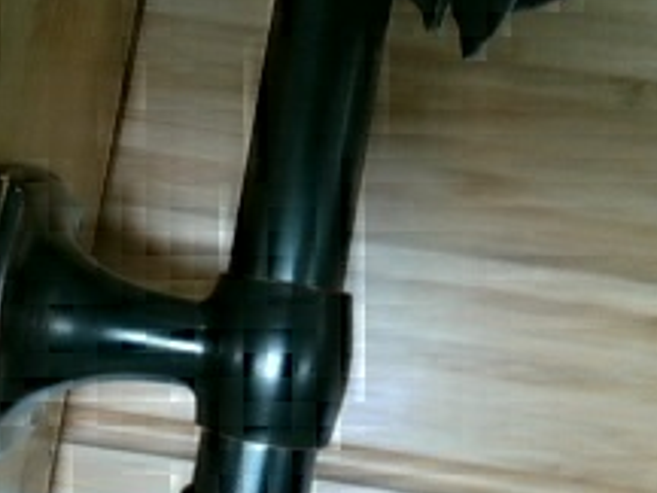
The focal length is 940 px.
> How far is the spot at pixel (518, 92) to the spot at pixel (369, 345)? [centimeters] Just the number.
7.3
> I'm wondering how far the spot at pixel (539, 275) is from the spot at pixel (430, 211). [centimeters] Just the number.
3.1
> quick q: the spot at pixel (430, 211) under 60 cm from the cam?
Yes
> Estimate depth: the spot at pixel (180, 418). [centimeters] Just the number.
22.7
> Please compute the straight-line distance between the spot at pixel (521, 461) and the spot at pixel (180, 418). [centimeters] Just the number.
8.4
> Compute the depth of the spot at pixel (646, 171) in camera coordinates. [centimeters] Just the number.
23.7
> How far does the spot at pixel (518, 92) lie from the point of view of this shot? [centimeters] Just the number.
23.7
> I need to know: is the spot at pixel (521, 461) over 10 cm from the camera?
Yes
